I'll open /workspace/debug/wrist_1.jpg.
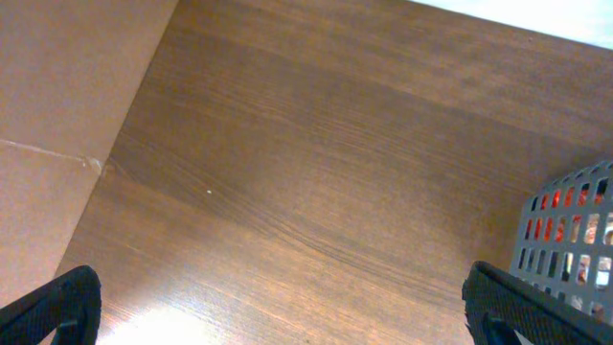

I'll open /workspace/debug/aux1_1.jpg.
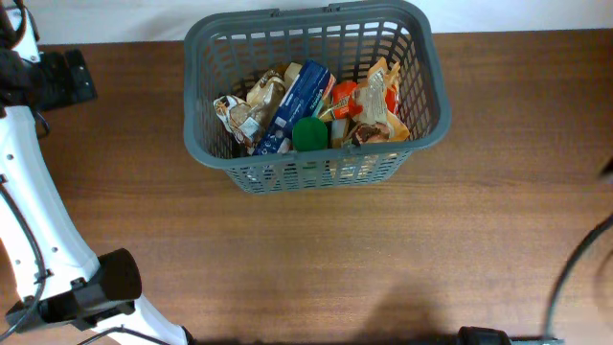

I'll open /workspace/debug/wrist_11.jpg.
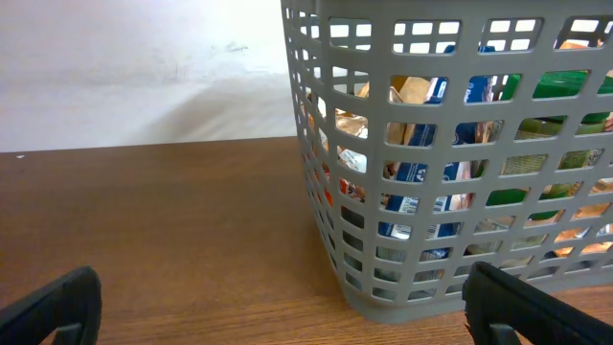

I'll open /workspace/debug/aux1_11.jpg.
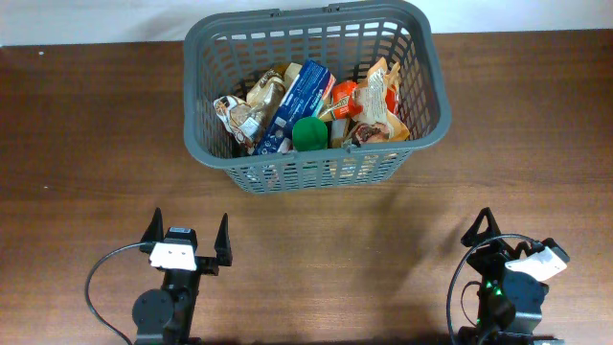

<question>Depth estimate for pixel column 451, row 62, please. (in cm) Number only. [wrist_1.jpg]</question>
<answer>46.6</answer>
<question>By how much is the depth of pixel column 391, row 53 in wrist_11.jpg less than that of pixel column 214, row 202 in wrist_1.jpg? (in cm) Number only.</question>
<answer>34.5</answer>
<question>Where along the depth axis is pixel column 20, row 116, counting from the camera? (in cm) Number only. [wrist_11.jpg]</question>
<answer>55.9</answer>
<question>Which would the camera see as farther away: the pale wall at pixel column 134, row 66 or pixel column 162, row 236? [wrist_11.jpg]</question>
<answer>pale wall at pixel column 134, row 66</answer>
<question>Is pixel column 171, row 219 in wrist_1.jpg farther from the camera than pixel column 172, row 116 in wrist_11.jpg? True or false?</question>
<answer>false</answer>
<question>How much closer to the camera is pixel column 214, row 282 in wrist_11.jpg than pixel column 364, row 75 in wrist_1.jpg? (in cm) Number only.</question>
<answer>17.0</answer>
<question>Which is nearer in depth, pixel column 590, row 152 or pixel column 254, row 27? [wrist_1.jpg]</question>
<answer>pixel column 590, row 152</answer>
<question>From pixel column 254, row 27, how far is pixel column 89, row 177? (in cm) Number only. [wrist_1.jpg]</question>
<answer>36.7</answer>
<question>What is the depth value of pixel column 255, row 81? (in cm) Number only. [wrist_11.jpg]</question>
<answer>57.4</answer>
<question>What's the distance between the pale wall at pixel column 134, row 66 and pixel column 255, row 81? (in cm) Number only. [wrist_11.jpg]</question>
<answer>21.1</answer>
